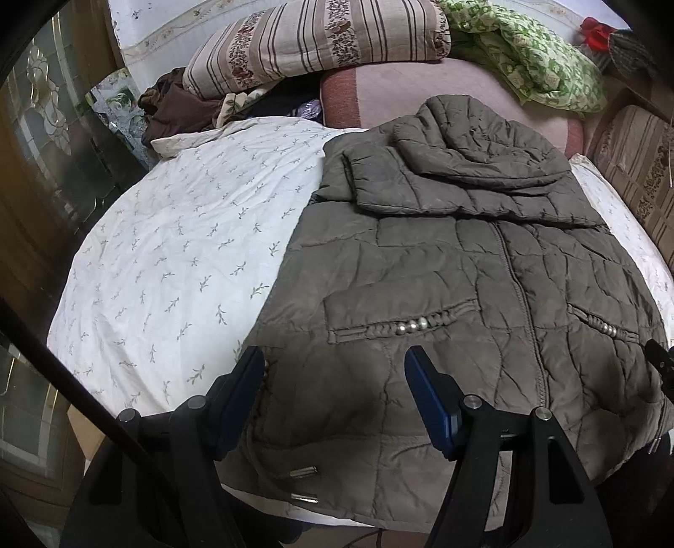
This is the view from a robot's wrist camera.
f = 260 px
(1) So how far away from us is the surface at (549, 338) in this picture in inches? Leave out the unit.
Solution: 6.8
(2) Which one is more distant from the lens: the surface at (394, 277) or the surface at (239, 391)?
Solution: surface at (394, 277)
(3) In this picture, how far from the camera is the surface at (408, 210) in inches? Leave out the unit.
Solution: 10.9
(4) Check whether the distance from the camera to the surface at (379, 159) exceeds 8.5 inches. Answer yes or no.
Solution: Yes
